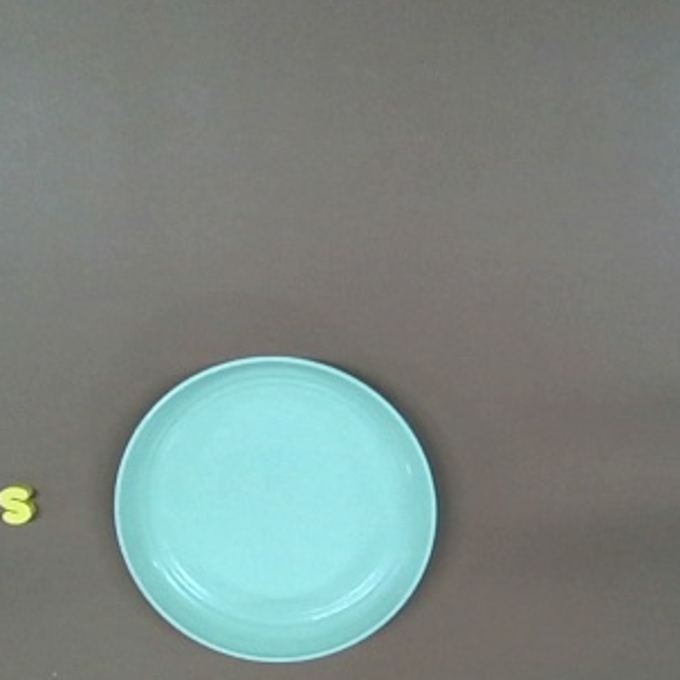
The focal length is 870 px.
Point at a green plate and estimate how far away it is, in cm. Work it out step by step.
Location: (274, 508)
Edge pixels: (113, 510), (436, 510)
Span in the image = 436 - 113 = 323 px
Actual span ~ 19.8 cm
Distance = focal length * actual span / span in the image = 870 * 19.8 / 323 = 53.3 cm
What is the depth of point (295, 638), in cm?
56.4
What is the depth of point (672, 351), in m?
0.538
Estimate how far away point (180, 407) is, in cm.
52.9
